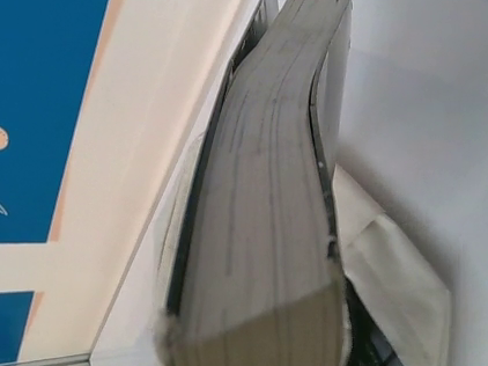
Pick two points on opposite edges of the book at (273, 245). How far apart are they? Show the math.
Actual size ≈ 1.9 cm
Edges: (178, 242), (338, 248)
Size in pixels = √((338 − 178)² + (248 − 242)²) = 160 px
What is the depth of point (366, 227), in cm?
32.3
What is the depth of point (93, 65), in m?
0.507
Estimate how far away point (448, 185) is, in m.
0.292
